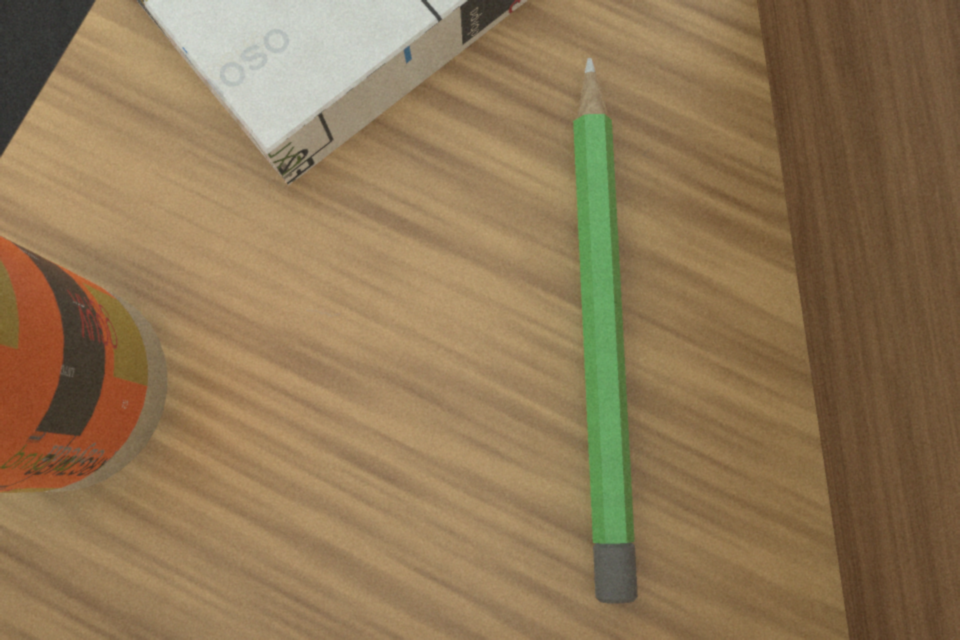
What's the 3D distance the pencil at [604, 349] to the spot at [16, 455], in millimeters?
=> 136 millimeters
150 millimeters: is the spot at [695, 127] farther than that from the camera?
=> Yes
Quick check: how far is the spot at [785, 500] from the spot at [110, 536], in millimeters?
=> 174 millimeters
distance the spot at [410, 29] and the spot at [346, 62]
(in millimeters)
=> 18 millimeters
Let me know the depth of the pencil at [604, 349]. (in millimeters)
=> 244 millimeters
The spot at [581, 144] and the spot at [695, 127]: distance, in millimeters?
=> 34 millimeters
I want to know how far the spot at [110, 536] is from the camera. (in millimeters)
=> 247 millimeters
